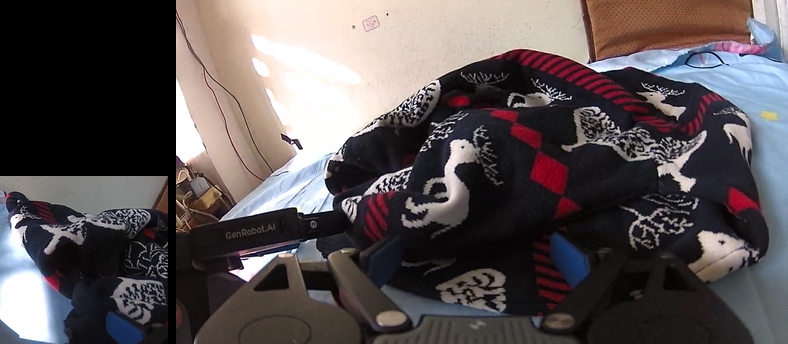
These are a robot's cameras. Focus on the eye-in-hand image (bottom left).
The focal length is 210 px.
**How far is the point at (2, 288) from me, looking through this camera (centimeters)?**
~18.1 cm.

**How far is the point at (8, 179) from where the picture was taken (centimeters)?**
~40.3 cm.

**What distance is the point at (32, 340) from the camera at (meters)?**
~0.147 m.

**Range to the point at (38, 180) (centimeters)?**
~42.8 cm.

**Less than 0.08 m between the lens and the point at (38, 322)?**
No.

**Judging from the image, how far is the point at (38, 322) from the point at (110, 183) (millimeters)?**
~407 mm.

